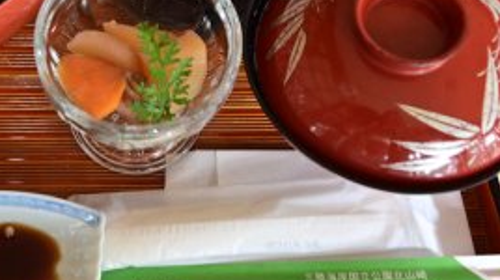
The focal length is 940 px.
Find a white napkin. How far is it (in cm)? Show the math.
Pixel: (271, 215)
Edge pixels: (77, 200), (465, 219)
Apparent span = √((465 − 77)² + (219 − 200)²) = 388 px
Actual span ≈ 17.3 cm
Distance from the camera = focal length × actual span ÷ apparent span = 940 × 17.3 ÷ 388 = 41.9 cm
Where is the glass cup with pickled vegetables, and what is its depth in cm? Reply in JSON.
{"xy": [137, 56], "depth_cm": 44.8}
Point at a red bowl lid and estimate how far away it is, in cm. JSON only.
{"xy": [394, 62], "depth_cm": 38.1}
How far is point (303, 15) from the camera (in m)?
0.414
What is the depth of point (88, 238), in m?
0.420
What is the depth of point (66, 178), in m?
0.453
